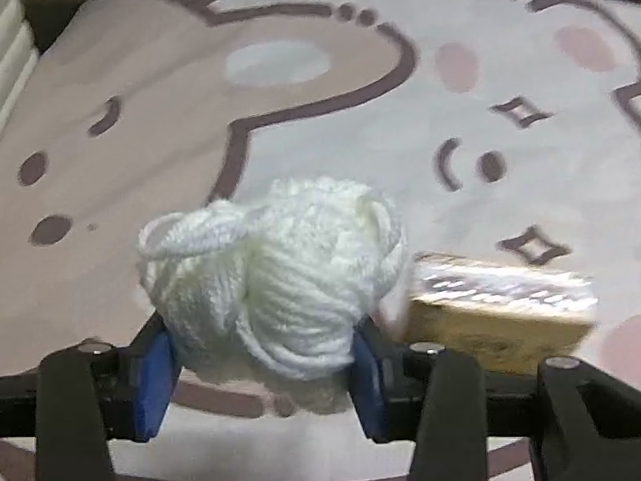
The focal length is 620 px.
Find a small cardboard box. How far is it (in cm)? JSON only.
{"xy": [501, 312], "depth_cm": 21.2}
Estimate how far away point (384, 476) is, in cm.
22.2
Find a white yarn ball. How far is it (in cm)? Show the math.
Location: (276, 278)
Endpoints: (139, 240), (378, 310)
Apparent span = √((378 - 139)² + (310 - 240)²) = 249 px
Real span ≈ 5.4 cm
Distance from the camera = focal length × real span / apparent span = 620 × 5.4 / 249 = 13.4 cm
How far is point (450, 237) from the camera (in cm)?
29.7
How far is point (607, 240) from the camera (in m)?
0.290
